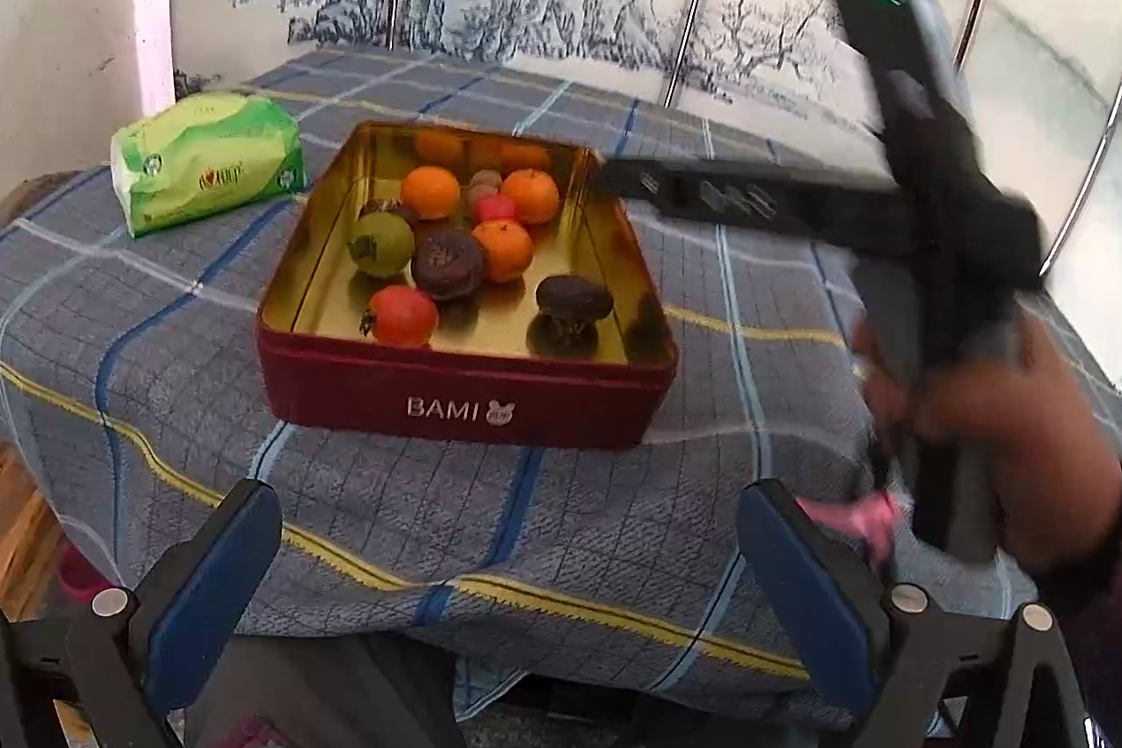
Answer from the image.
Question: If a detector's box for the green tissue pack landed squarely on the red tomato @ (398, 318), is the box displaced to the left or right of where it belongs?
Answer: right

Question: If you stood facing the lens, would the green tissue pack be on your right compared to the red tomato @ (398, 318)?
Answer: yes

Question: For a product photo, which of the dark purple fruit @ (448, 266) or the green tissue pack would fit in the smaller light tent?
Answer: the dark purple fruit

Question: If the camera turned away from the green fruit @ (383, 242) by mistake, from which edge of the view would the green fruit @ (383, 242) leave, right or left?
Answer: left

